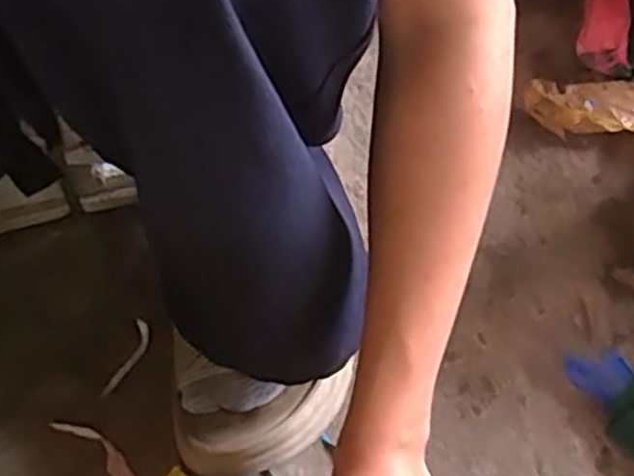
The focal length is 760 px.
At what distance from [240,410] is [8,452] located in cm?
14.8

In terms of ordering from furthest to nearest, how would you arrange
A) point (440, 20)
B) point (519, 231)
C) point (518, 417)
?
point (519, 231)
point (518, 417)
point (440, 20)

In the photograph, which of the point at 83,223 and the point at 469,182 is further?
the point at 83,223

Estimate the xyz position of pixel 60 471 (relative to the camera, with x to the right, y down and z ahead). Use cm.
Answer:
(-14.8, 13.7, 49.3)

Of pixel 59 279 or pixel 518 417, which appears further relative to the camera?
pixel 59 279

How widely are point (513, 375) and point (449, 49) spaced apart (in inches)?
10.07

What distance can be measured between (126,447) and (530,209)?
305mm

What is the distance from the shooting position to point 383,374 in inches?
13.90

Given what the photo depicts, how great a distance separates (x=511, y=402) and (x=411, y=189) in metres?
0.203

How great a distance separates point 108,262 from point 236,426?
16.4 centimetres

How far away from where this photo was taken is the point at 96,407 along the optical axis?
0.510 metres

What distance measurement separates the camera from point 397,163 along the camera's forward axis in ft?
1.065

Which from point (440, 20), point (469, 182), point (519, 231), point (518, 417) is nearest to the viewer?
point (440, 20)

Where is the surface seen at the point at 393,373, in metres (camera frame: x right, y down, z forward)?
(0.036, 0.061, 0.350)

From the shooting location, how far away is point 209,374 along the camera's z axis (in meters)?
0.465

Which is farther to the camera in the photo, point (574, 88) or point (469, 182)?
point (574, 88)

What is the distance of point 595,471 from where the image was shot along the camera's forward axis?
0.436 m

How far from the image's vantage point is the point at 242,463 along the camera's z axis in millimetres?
447

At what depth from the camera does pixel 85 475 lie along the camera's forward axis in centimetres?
49.0

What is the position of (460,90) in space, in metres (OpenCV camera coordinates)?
(0.057, -0.059, 0.294)

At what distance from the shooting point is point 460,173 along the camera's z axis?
0.311m

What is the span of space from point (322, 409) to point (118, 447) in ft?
0.426

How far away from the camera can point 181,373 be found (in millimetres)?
471
